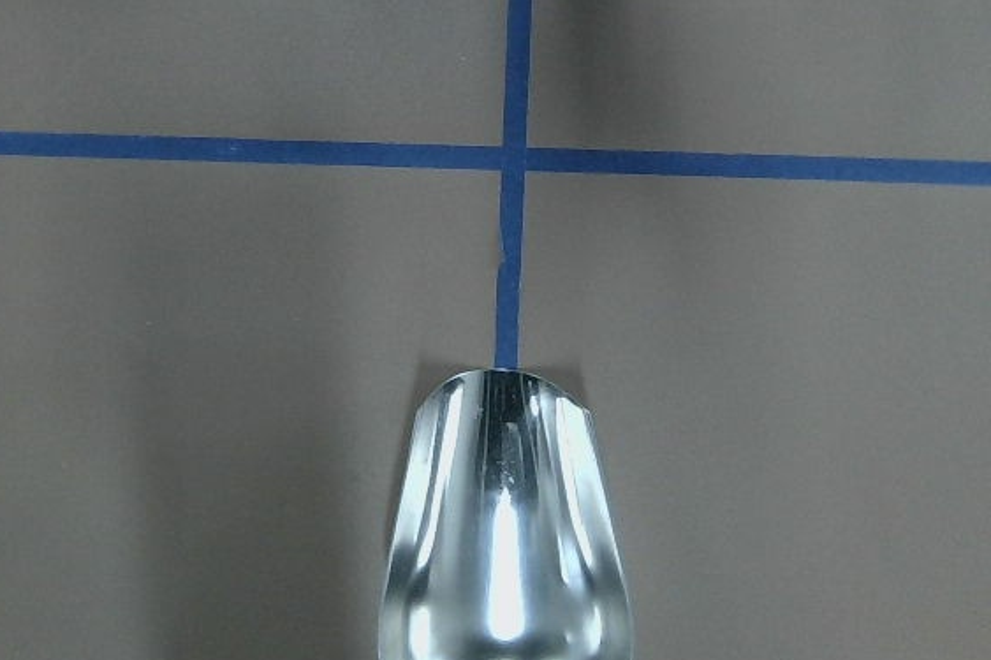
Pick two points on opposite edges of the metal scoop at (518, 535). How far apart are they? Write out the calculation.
True size ≈ 9.1 cm
Endpoints: (391, 535), (613, 535)
Apparent size = 613 − 391 = 222 px
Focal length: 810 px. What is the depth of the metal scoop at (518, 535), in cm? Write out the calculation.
Depth = focal length × true size / apparent size = 810 × 9.1 / 222 = 33.2 cm
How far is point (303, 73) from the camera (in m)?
0.345
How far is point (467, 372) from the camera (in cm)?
34.7
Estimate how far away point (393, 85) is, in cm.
34.5
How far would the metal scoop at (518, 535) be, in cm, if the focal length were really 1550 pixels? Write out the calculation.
Depth = focal length × true size / apparent size = 1550 × 9.1 / 222 = 63.5 cm
